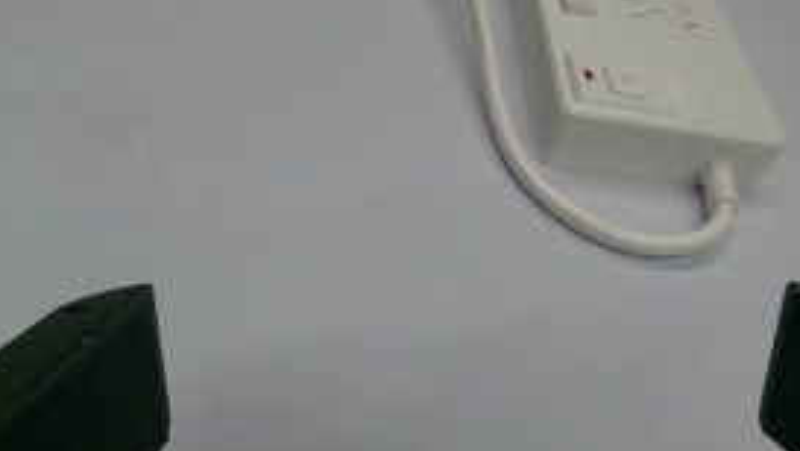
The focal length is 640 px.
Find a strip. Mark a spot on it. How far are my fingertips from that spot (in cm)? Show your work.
Where the fingertips would meet: pixel (479, 338), depth: about 11.2 cm
Strip: pixel (643, 51), depth: about 24.2 cm
Forward = object depth - fingertip depth = 24.2 - 11.2 = 13.0 cm
Right of the fingertips: about 7.5 cm
Down from the fingertips: about -10.2 cm
Distance = sqrt(forward^2 + right^2 + down^2) = sqrt(13.0^2 + 7.5^2 + (-10.2)^2) = 18.1 cm
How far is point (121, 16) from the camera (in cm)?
23.9
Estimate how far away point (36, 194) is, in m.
0.186
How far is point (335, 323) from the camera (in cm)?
17.8
